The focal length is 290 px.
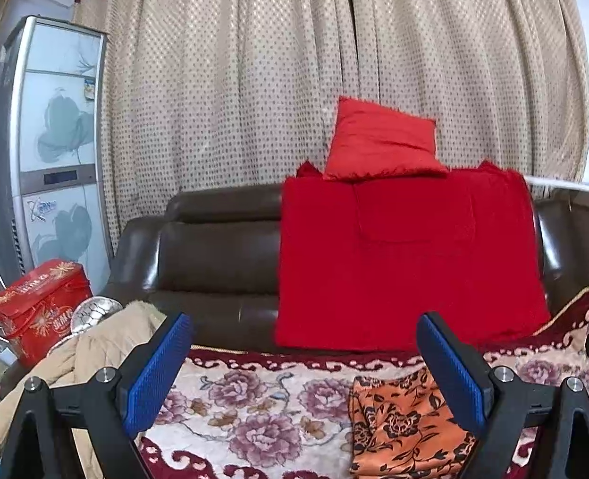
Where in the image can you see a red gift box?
[39,309]

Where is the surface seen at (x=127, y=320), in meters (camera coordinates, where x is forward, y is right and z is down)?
(0.647, -0.435, 0.211)

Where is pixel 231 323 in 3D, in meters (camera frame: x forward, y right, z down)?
(0.784, -0.179, 0.238)

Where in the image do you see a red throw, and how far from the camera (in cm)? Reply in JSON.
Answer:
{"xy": [402, 257], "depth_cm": 81.1}

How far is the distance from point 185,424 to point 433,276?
2.423 feet

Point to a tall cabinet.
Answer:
(53, 144)

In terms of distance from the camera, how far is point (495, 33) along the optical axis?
2.760ft

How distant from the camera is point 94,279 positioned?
1.065 m

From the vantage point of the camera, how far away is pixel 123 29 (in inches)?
39.52

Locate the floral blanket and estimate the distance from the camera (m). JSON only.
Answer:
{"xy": [256, 418], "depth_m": 0.492}

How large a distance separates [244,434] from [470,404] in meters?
0.510

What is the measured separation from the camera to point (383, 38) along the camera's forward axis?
0.957 metres

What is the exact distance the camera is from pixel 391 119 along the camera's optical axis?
3.307ft

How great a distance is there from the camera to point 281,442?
0.426 m

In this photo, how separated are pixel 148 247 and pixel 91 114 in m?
0.729

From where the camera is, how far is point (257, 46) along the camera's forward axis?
98.9 centimetres

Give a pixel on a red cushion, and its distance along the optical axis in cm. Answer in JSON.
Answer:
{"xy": [383, 144], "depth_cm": 94.5}

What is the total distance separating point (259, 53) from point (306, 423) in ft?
4.026

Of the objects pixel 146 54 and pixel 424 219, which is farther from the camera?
pixel 146 54

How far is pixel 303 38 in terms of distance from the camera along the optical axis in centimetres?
95.9

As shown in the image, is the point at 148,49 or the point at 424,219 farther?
the point at 148,49

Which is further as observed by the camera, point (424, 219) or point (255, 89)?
point (255, 89)
